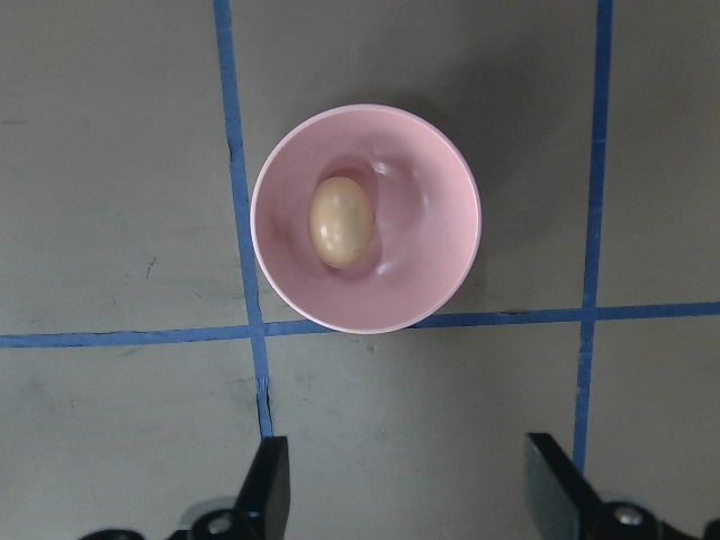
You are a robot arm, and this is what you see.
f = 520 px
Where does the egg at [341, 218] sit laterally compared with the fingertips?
2.6 centimeters left
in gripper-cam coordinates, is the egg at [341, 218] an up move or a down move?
up
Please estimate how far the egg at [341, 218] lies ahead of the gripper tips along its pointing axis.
~17.6 centimeters
